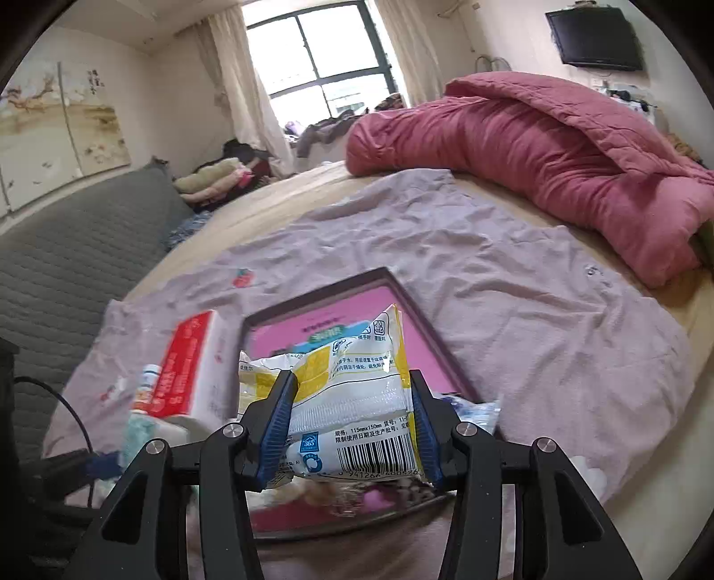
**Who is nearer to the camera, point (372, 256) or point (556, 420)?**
Point (556, 420).

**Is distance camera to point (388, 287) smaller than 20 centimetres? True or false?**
False.

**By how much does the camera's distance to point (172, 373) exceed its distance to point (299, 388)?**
13.7 centimetres.

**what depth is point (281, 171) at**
228.0 centimetres.

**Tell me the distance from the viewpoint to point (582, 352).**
20.2 centimetres.

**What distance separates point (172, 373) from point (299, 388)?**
22.5 centimetres.

